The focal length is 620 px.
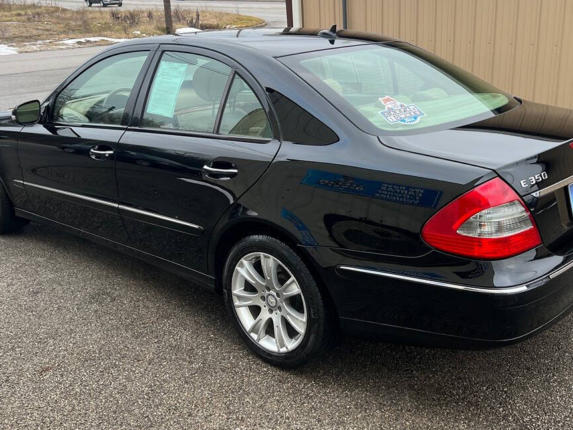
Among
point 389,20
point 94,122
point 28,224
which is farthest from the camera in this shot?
point 389,20

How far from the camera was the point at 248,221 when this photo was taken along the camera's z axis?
291cm

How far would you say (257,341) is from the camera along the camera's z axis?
309 centimetres

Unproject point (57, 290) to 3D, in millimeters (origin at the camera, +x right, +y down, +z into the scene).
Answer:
(-1458, 477, 4014)

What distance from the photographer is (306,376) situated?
118 inches

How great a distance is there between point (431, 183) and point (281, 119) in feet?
2.79

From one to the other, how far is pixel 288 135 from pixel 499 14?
4.60 metres

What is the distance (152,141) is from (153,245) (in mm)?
599

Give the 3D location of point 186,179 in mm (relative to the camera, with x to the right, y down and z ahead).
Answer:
(-512, -185, 3187)

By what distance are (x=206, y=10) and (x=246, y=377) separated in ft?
124

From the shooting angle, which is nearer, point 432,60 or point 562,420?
point 562,420

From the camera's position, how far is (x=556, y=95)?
247 inches

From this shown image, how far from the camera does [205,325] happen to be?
3.52 m

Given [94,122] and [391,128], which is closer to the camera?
[391,128]

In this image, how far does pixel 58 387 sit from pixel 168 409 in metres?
0.59

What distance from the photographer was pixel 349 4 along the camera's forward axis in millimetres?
7535

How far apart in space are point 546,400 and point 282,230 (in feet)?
4.58

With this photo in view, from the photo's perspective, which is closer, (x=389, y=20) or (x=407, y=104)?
(x=407, y=104)

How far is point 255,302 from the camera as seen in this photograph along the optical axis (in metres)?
3.05

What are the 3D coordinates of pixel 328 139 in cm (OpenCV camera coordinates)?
(18, -33, 268)

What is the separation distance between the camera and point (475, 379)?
2896 millimetres

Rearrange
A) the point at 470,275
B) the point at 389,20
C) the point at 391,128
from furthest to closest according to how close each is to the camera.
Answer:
the point at 389,20 → the point at 391,128 → the point at 470,275

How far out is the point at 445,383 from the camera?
2883mm
